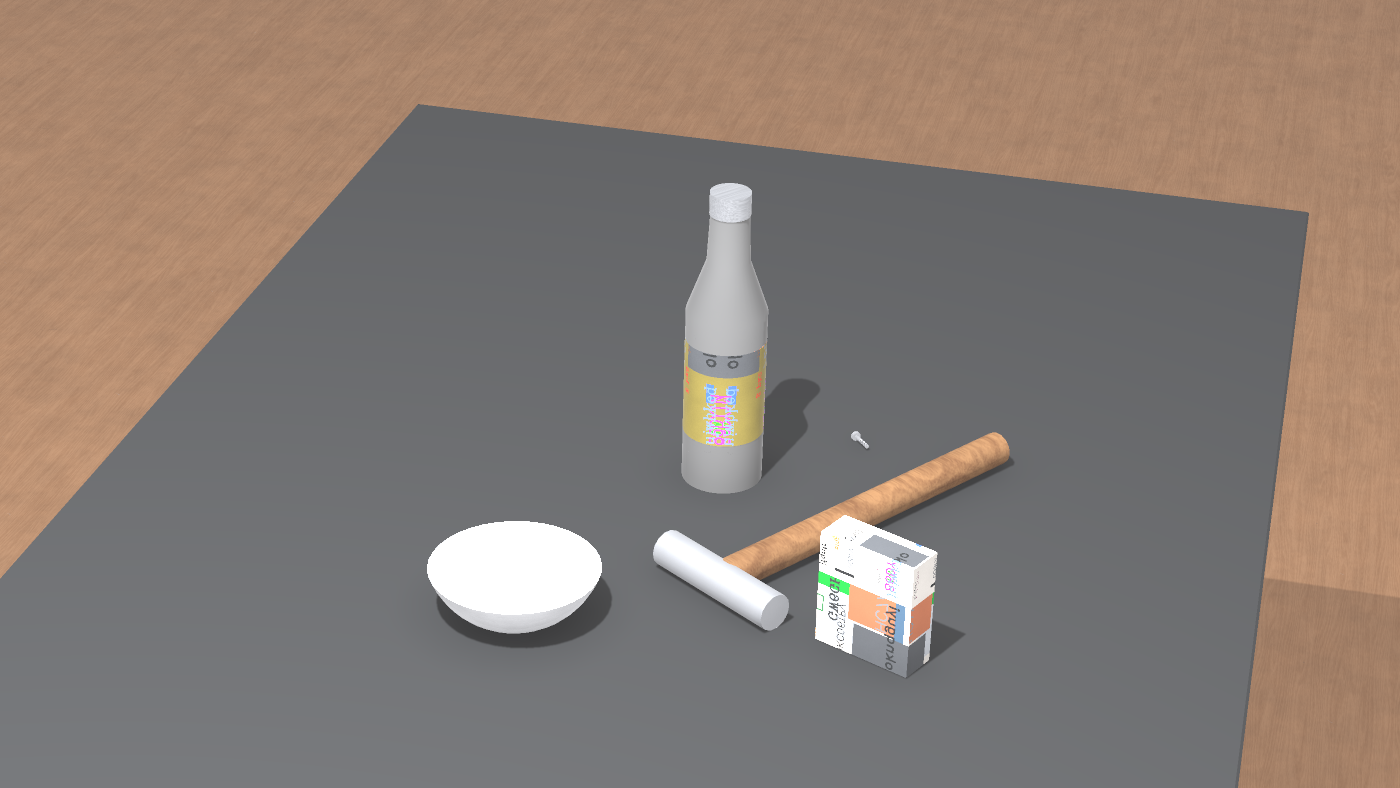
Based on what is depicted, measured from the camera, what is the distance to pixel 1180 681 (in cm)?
183.8

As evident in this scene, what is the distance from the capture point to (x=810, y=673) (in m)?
1.836

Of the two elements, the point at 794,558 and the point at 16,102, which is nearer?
the point at 794,558

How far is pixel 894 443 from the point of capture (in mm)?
2111

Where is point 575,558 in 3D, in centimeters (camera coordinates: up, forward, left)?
(-11.4, 190.9, 8.6)

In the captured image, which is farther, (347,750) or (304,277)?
(304,277)

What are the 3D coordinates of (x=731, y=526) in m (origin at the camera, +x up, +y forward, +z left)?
(-0.096, 1.998, -0.023)

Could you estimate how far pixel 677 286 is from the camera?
2.338 meters

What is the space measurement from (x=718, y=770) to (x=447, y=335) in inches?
24.55

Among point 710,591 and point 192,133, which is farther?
point 192,133

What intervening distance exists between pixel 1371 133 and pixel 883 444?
9.793 ft

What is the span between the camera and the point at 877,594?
182.0 centimetres

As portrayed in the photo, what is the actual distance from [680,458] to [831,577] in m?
0.273

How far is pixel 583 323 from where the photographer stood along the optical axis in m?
2.273

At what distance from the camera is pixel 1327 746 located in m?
3.239

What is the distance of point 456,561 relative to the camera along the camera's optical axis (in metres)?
1.905

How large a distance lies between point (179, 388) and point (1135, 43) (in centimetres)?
336.0

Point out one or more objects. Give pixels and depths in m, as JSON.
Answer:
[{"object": "bottle", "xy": [725, 355], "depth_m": 1.983}, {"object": "box", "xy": [875, 595], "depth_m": 1.821}]
